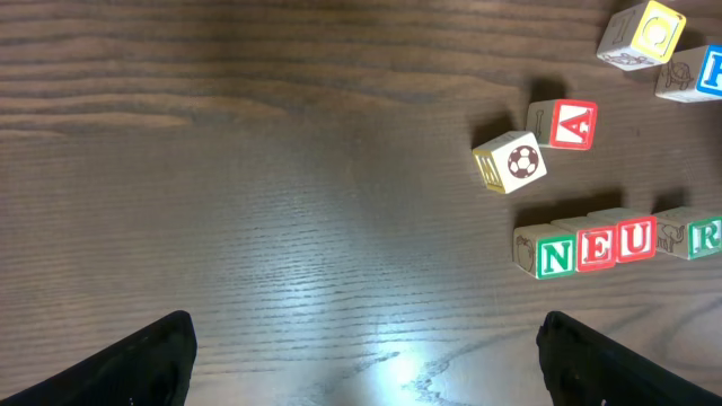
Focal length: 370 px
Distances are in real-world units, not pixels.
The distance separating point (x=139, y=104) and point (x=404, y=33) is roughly 6.8 inches.
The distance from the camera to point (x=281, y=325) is 10.4 inches.
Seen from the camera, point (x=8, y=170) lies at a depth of 8.8 inches.
